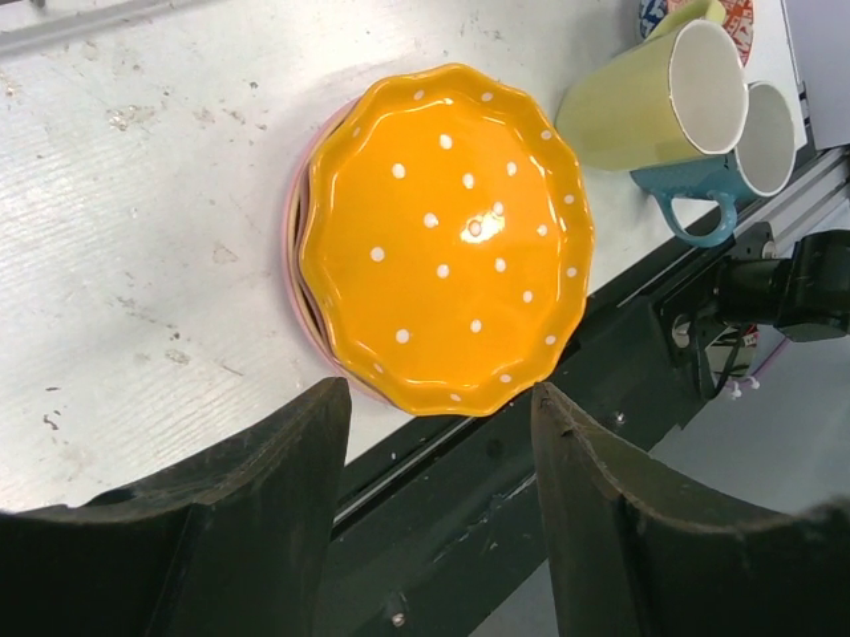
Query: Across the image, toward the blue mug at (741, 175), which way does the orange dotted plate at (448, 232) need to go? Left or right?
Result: Right.
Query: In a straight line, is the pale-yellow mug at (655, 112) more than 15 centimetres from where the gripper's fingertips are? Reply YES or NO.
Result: YES.
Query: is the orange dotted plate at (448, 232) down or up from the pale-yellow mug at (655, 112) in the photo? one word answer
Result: Down.
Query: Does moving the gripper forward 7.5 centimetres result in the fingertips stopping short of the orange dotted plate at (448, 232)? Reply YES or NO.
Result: YES.
